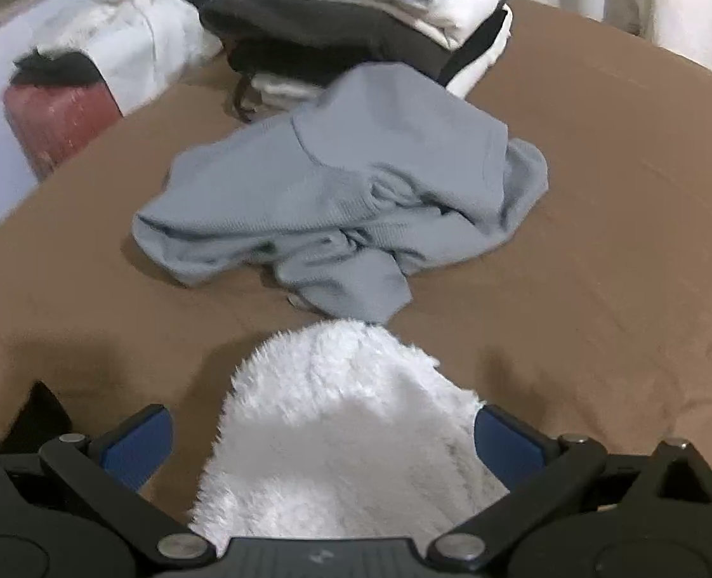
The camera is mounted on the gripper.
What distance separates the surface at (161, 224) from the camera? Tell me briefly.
The surface at (161, 224) sits 35.1 cm from the camera.
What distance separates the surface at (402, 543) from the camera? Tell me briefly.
The surface at (402, 543) sits 6.2 cm from the camera.
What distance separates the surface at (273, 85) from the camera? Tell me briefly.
The surface at (273, 85) sits 49.9 cm from the camera.
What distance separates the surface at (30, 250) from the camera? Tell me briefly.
The surface at (30, 250) sits 43.5 cm from the camera.
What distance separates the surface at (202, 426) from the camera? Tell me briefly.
The surface at (202, 426) sits 31.5 cm from the camera.
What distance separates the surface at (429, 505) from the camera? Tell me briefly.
The surface at (429, 505) sits 19.6 cm from the camera.
